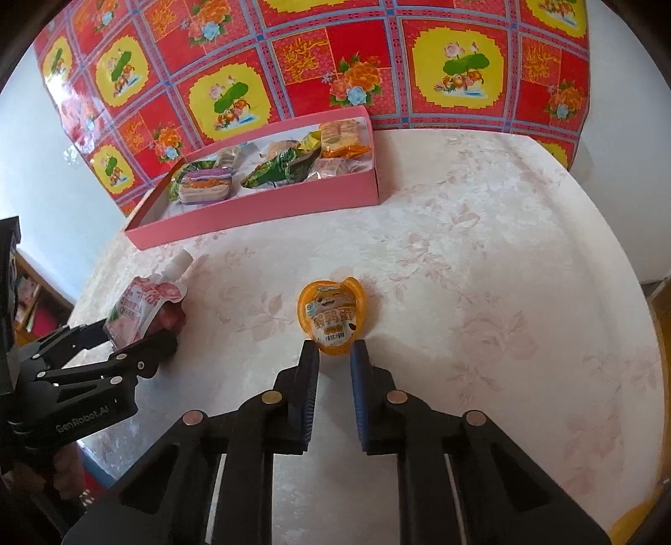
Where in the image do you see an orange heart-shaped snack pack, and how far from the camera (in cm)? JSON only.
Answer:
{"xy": [332, 312], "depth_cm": 13.2}

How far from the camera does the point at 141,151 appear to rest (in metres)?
0.304

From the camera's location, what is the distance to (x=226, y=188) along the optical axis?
0.242m

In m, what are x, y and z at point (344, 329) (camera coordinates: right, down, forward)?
(0.005, 0.024, 0.129)

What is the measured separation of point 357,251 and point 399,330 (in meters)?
0.063

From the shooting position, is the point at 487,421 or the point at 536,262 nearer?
the point at 487,421

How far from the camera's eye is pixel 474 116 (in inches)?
9.68

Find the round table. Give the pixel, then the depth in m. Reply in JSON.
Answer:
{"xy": [481, 271], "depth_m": 0.143}

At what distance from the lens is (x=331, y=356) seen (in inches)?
5.33

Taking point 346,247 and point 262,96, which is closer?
point 346,247

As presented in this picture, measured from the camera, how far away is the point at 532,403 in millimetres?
93

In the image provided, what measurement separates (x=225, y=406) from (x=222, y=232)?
15.5 centimetres

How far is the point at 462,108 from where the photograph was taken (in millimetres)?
241

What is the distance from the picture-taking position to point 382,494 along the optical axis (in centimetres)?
8.9

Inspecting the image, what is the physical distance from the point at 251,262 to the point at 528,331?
0.630ft

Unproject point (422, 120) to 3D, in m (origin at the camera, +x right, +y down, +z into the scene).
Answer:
(0.113, -0.205, 0.270)

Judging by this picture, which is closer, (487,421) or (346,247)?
(487,421)

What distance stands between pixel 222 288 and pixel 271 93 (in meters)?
0.253

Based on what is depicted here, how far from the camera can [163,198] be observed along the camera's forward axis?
28.6 cm
